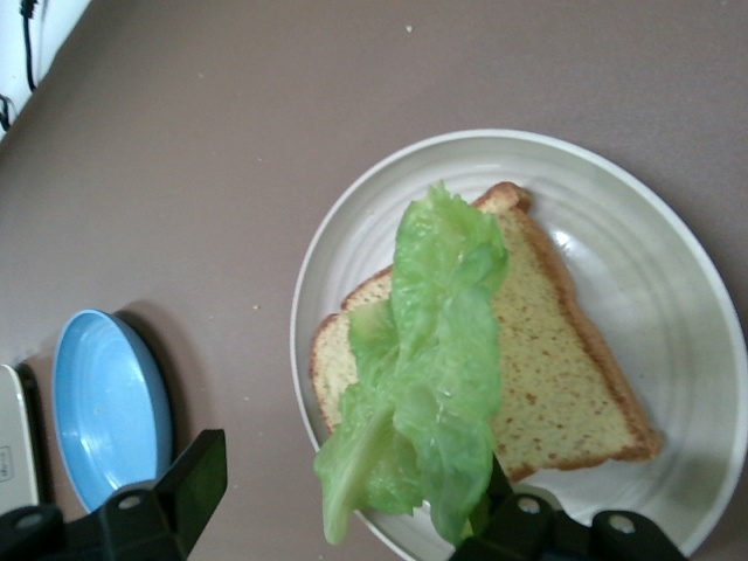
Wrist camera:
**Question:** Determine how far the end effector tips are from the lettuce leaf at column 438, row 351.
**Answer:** 62 millimeters

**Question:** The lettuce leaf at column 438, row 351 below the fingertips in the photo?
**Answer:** no

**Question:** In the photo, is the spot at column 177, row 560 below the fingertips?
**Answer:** yes

